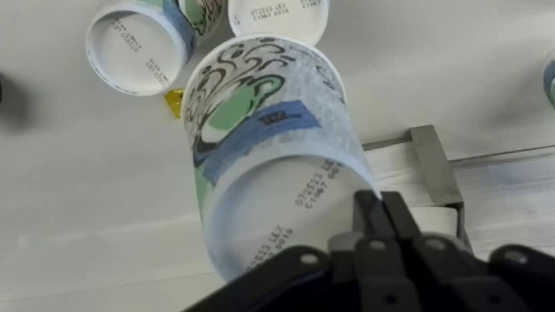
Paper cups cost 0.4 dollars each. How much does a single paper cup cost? A single paper cup costs 0.4 dollars.
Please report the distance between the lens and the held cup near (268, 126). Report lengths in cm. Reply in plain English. Close to 17.7 centimetres.
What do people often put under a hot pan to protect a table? A trivet
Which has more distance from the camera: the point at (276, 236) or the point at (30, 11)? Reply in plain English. My answer is the point at (30, 11).
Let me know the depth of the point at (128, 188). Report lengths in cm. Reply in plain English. 53.6 centimetres, roughly.
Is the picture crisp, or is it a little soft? It's a little soft and low in detail, though the larger shapes are clear.
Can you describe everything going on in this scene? A dark gripper is at a patterned paper cup with green, blue and black designs, its printed base facing the camera. Two more paper cups lie behind it on a pale surface, with a small yellow item near them. A grey bracket-like piece sits to the right, and something dark shows at the left edge.
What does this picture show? It shows a dark robotic gripper at a decorated paper cup, with other paper cups on a pale surface behind it.
